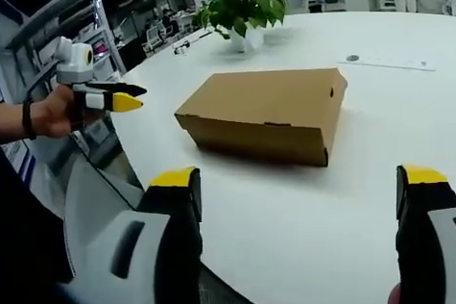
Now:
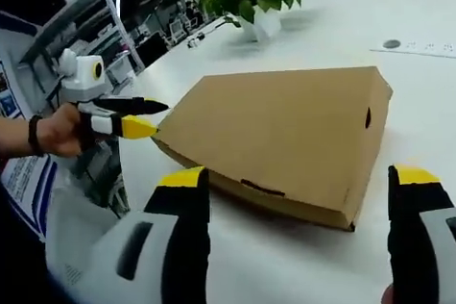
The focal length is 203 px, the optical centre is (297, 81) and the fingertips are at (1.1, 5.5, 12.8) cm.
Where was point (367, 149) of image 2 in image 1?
[331, 110]
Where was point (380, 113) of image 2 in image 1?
[339, 94]
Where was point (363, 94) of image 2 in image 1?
[328, 82]
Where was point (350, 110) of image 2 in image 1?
[319, 89]
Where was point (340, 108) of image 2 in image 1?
[311, 90]
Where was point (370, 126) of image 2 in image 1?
[333, 97]
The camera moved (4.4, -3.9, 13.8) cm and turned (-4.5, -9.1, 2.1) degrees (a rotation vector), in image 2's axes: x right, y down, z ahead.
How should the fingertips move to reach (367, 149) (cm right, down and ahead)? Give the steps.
Same point in image 1: (331, 110)
Lens distortion: too large to triangulate
Depth ≈ 14.6 cm
Right of the camera ≈ 5.5 cm
Down from the camera ≈ 5.4 cm
From the fingertips = (right, down, depth) − fingertips = (5.5, 5.4, 14.6) − (1.1, 5.5, 12.8) = (4.4, -0.1, 1.8) cm
Would the fingertips close on that exact spot? no
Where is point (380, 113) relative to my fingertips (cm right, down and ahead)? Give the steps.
Same point in image 1: (339, 94)
Lens distortion: small
Without the rotation = (339, 94) rotated by (4.5, 9.1, -2.1) degrees = (374, 76)
Shift in y = 76 − 113 = -37 px
Pixels from centre = 76 − 81 = -5 px
Depth = (focal length × move down − pixels from centre × move ahead) ÷ shift = (203 × (-3.9) − (-5) × 13.8) ÷ (-37) = (-791.7 − (-69)) ÷ (-37) = -722.7 ÷ (-37) = 19.5 cm
Right of the camera ≈ 8.6 cm
Down from the camera ≈ 3.3 cm
From the fingertips = (right, down, depth) − fingertips = (8.6, 3.3, 19.5) − (1.1, 5.5, 12.8) = (7.5, -2.2, 6.7) cm
Would the fingertips close on that exact spot? no
